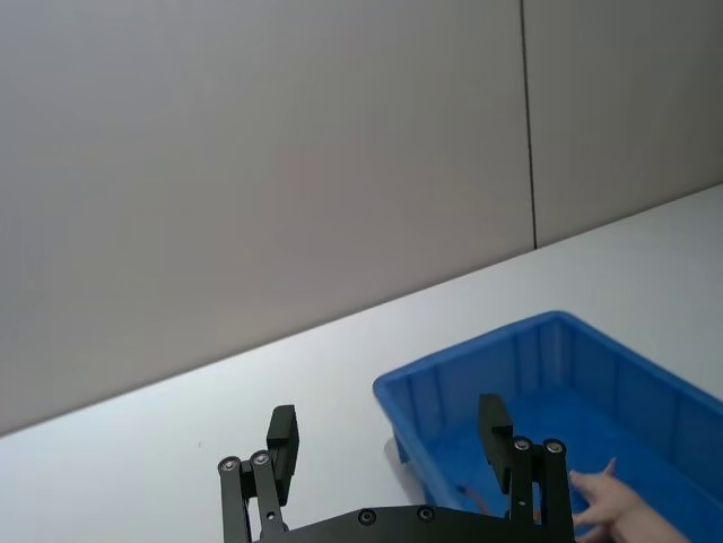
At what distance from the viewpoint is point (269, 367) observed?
0.50m

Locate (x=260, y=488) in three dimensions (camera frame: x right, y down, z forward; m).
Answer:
(-0.033, 0.072, 0.143)

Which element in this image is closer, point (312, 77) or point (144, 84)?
point (144, 84)

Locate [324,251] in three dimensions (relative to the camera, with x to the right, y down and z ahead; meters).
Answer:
(-0.048, -0.016, 0.548)

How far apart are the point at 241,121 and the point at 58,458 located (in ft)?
1.24

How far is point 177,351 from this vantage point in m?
0.52

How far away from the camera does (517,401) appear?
0.37m

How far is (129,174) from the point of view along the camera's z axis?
448 millimetres

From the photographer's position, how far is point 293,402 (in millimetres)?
441

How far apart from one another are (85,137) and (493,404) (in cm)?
44.5

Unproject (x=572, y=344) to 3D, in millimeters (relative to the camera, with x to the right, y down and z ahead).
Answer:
(169, 64, 358)

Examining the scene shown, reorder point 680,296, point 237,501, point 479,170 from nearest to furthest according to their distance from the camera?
point 237,501 → point 680,296 → point 479,170

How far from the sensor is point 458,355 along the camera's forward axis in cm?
34.2

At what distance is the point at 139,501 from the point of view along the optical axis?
360 millimetres

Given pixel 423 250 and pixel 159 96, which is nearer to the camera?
pixel 159 96

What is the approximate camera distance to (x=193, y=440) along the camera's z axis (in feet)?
1.36

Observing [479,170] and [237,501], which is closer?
[237,501]

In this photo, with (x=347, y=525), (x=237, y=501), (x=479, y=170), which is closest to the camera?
(x=347, y=525)

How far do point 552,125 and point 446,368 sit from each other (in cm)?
42.3

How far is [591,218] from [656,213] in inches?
4.42

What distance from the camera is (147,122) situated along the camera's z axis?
0.44 meters

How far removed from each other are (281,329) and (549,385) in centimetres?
31.8

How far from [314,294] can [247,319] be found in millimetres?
86
